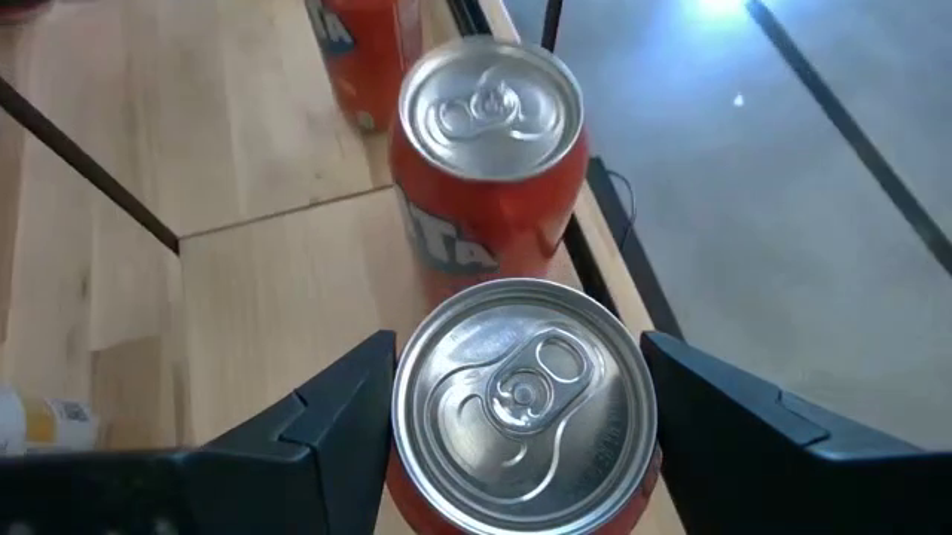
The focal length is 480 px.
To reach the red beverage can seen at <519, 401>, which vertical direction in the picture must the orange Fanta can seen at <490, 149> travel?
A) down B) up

A

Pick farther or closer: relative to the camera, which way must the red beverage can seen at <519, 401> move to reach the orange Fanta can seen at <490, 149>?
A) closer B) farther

B

